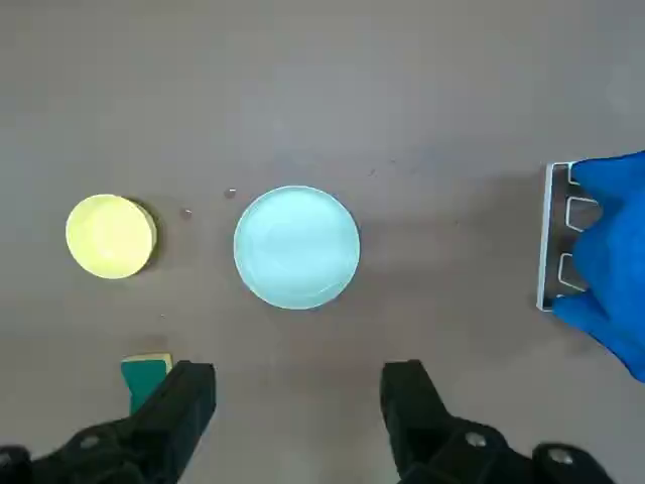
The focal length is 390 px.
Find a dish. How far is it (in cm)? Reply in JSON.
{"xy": [110, 236], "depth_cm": 57.3}
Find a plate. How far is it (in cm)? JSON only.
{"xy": [296, 246], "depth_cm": 58.4}
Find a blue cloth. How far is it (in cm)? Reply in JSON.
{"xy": [611, 262], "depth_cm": 44.1}
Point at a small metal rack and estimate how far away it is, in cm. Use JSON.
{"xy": [553, 238], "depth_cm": 58.3}
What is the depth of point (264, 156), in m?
0.56
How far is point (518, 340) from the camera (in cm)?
62.1
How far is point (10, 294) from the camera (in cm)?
59.6
